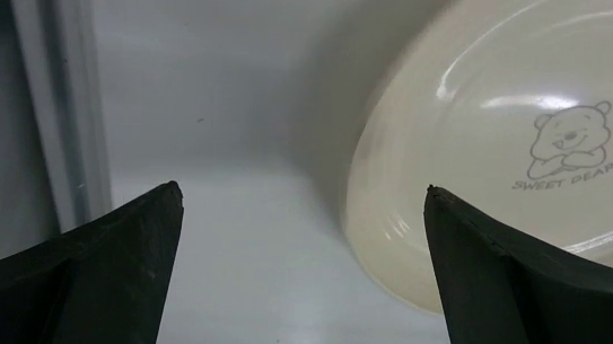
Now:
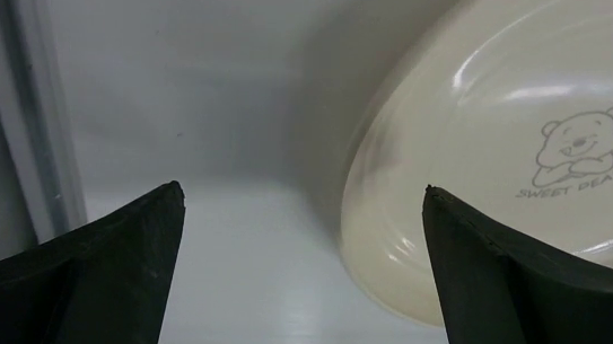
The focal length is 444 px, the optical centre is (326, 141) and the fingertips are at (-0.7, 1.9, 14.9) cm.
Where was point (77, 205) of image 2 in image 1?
[102, 191]
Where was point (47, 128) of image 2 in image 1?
[79, 117]
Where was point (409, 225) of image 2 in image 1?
[409, 213]
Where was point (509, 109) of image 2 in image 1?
[504, 102]
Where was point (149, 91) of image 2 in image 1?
[172, 79]
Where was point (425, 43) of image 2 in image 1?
[423, 38]
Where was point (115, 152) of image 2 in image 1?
[139, 138]
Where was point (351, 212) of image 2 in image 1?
[356, 200]
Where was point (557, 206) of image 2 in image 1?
[552, 199]
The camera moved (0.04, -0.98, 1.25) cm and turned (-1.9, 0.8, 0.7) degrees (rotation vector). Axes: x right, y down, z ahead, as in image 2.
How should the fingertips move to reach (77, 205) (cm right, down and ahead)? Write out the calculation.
In image 1: (102, 191)
Lens distortion: small
Corrected for the turn = (102, 191) rotated by (1.9, -0.8, -0.7) degrees = (95, 179)
Parallax in y = 179 - 205 = -26 px
Pixels from centre = 179 - 141 = 38 px
Depth = (focal length × move down - pixels from centre × move ahead) / parallax = (444 × (-0.98) - 38 × 1.25) / (-26) = (-435.12 - 47.5) / (-26) = -482.62 / (-26) = 18.6 cm
Right of the camera = (x - centre x) × depth / focal length = (77 - 326) × 18.6 / 444 = -10.4 cm
Down from the camera = (y - centre y) × depth / focal length = (205 - 141) × 18.6 / 444 = 2.7 cm
Offset = (right, down, depth) - fingertips = (-10.4, 2.7, 18.6) - (-0.7, 1.9, 14.9) = (-9.7, 0.8, 3.7) cm
Between the fingers? no
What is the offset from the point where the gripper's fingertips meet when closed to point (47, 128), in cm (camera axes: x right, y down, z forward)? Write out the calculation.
In image 1: (79, 117)
Lens distortion: small
Corrected for the turn = (79, 117) rotated by (1.9, -0.8, -0.7) degrees = (70, 105)
Parallax in x = 70 - 47 = 23 px
Pixels from centre = 70 - 326 = -256 px
Depth = (focal length × move right - pixels from centre × move ahead) / parallax = (444 × 0.04 - (-256) × 1.25) / 23 = (17.76 - (-320)) / 23 = 337.76 / 23 = 14.7 cm
Right of the camera = (x - centre x) × depth / focal length = (47 - 326) × 14.7 / 444 = -9.2 cm
Down from the camera = (y - centre y) × depth / focal length = (128 - 141) × 14.7 / 444 = -0.4 cm
Offset = (right, down, depth) - fingertips = (-9.2, -0.4, 14.7) - (-0.7, 1.9, 14.9) = (-8.5, -2.3, -0.2) cm
Between the fingers? no
